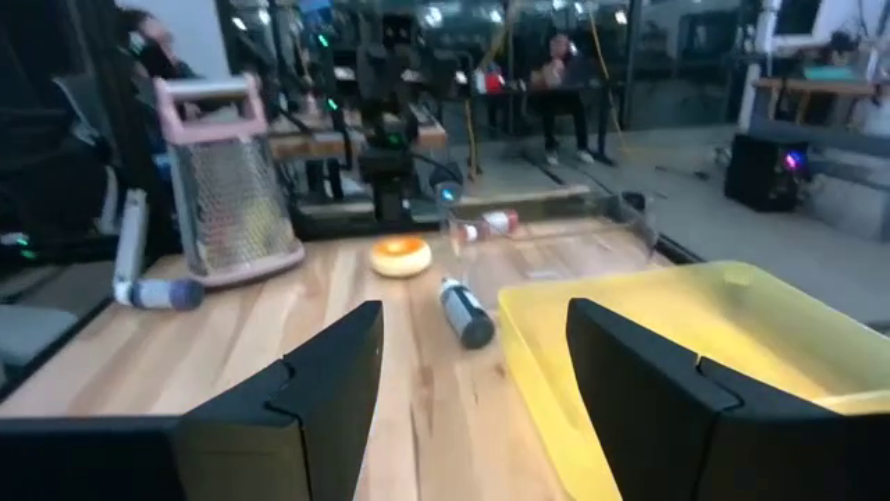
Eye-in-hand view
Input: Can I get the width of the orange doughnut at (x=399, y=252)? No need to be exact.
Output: 8 cm
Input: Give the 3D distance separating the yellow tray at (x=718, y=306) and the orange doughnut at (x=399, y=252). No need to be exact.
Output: 37 cm
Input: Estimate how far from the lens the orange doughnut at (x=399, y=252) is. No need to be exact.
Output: 60 cm
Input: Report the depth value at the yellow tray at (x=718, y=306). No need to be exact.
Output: 45 cm
